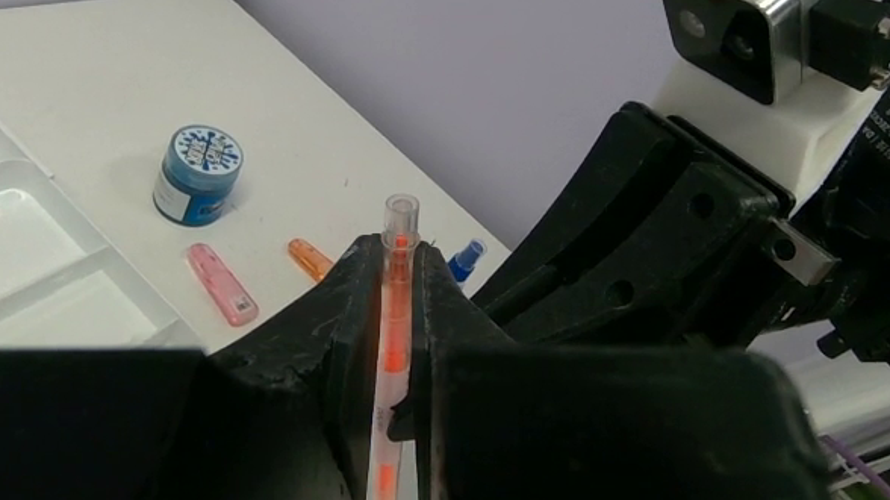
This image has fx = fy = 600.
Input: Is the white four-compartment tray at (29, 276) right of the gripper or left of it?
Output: left
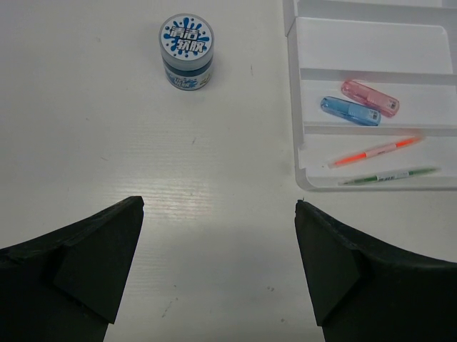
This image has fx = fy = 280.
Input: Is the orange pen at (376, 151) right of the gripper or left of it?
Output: right
